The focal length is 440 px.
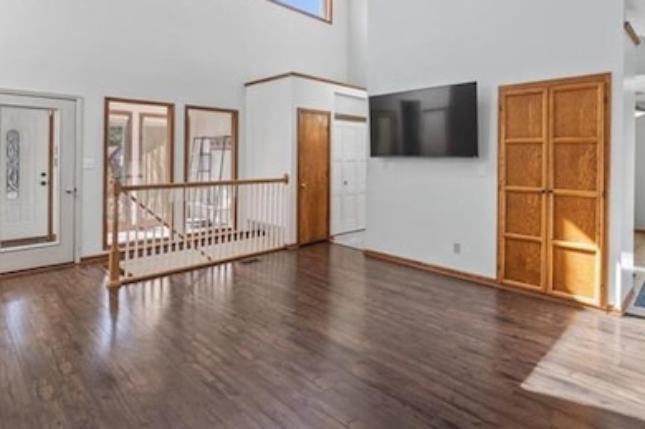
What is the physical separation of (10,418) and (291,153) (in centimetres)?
466

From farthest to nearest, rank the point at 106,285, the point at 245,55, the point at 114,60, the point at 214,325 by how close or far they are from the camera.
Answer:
the point at 245,55
the point at 114,60
the point at 106,285
the point at 214,325

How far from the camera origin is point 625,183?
4.17 meters

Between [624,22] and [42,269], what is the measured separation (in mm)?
6602

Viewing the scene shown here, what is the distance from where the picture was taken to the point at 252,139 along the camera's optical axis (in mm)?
7039

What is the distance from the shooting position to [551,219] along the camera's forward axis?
4411 mm

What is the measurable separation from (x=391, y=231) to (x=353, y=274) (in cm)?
92

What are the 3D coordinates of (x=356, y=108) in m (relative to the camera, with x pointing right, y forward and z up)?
(0.59, 7.55, 1.90)

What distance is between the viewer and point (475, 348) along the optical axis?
333 centimetres

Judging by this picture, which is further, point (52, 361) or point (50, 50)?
point (50, 50)

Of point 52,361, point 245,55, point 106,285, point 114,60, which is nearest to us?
point 52,361

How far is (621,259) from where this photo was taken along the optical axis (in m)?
4.13

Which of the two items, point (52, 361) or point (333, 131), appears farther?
point (333, 131)

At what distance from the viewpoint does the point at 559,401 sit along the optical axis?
8.74ft

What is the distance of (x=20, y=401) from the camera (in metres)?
2.57

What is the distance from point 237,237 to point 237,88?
8.16 ft

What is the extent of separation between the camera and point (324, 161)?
7.02 metres

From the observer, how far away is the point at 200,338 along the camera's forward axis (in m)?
3.41

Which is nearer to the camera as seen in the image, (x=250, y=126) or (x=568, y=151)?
(x=568, y=151)

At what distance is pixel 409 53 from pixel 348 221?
3.19m

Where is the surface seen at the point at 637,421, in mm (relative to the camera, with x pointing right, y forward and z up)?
(1646, 2497, -1056)

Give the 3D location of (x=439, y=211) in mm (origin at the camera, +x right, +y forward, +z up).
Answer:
(1388, 5312, 76)

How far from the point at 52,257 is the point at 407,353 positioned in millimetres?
4411
